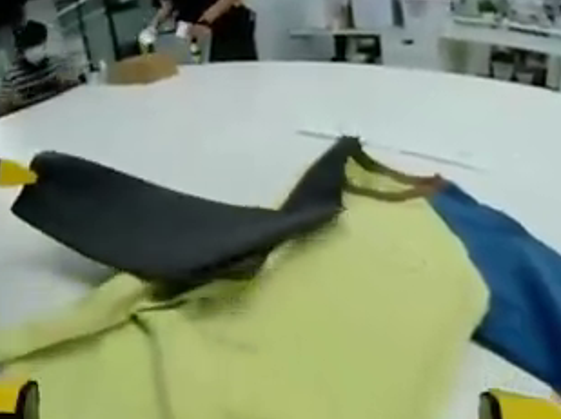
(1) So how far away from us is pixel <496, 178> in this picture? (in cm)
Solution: 40.8 centimetres
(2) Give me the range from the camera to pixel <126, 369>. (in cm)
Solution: 22.4 centimetres
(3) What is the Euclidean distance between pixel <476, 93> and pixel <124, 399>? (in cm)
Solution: 83.4 centimetres
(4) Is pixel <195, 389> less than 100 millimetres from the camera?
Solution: No
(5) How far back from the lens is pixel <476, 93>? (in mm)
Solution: 736 millimetres
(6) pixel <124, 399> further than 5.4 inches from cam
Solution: Yes
